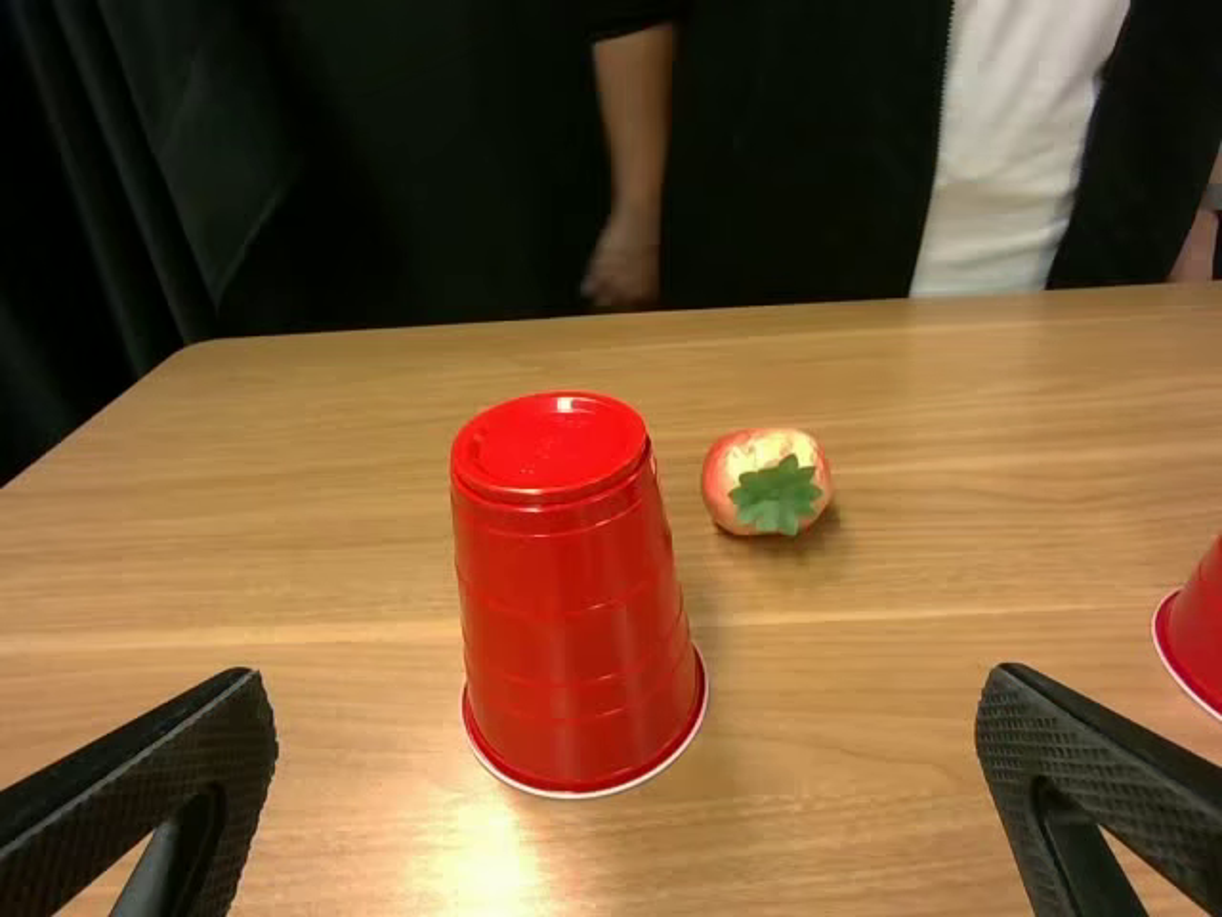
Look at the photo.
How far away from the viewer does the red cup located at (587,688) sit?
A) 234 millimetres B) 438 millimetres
A
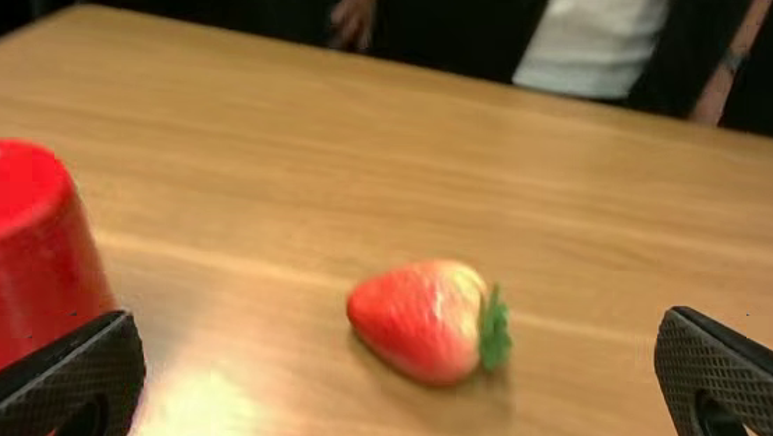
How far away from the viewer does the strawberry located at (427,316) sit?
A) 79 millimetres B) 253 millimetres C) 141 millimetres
B
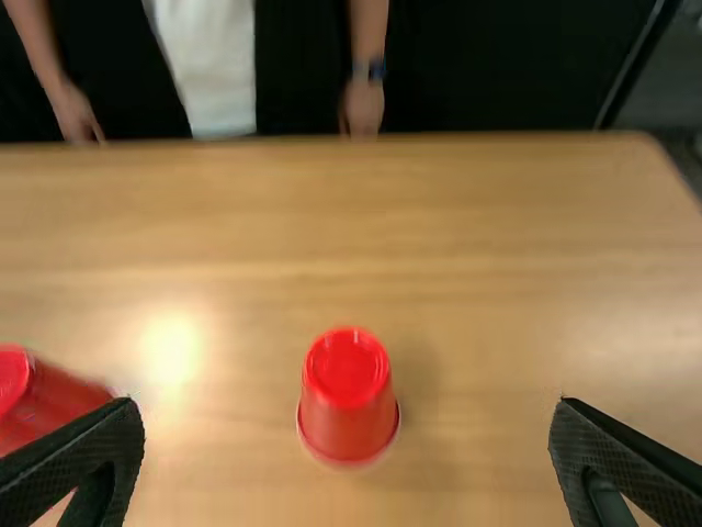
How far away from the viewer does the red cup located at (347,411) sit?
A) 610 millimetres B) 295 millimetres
B
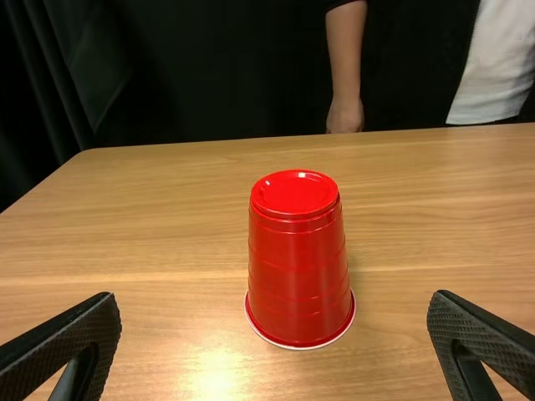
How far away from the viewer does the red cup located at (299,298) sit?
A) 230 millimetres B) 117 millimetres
A
